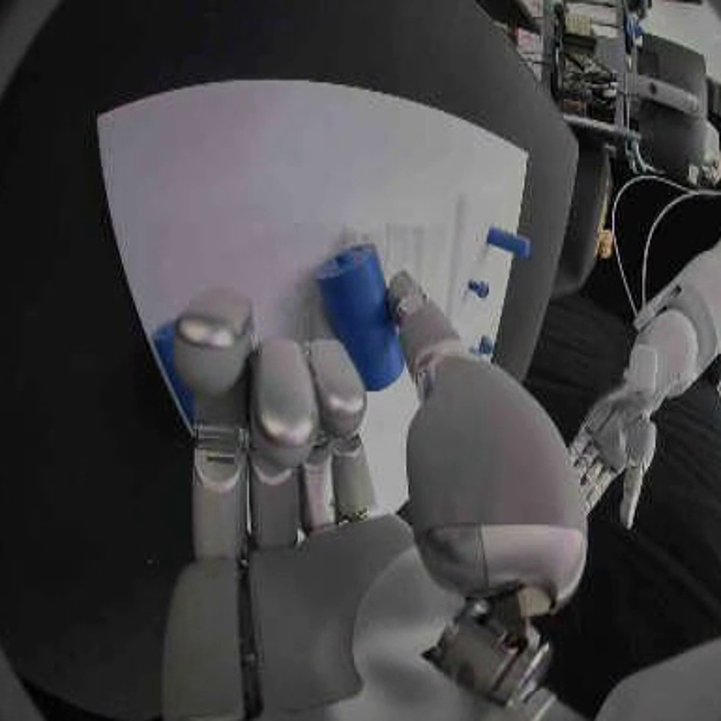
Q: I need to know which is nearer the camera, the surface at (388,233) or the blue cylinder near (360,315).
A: blue cylinder near (360,315)
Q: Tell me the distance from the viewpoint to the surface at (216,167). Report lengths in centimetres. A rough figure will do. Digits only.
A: 9
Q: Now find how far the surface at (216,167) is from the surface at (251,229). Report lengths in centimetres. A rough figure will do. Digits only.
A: 3
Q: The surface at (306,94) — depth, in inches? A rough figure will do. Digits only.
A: 4
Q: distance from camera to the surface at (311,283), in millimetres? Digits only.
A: 135
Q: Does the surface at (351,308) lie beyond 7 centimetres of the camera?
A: yep
